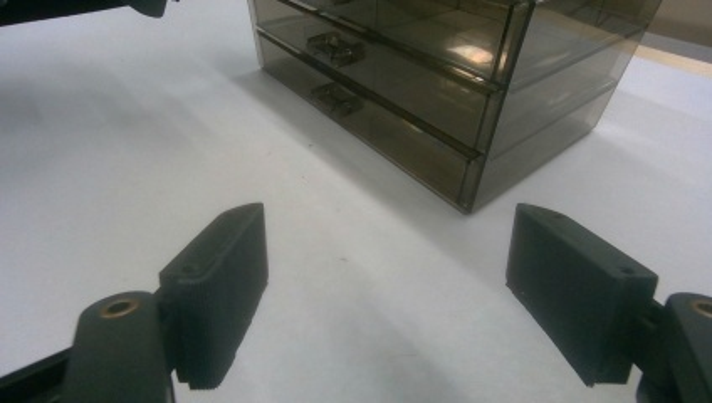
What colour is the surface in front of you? White
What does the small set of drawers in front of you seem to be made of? Tinted see-through plastic
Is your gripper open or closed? Open
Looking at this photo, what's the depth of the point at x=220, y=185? 214 millimetres
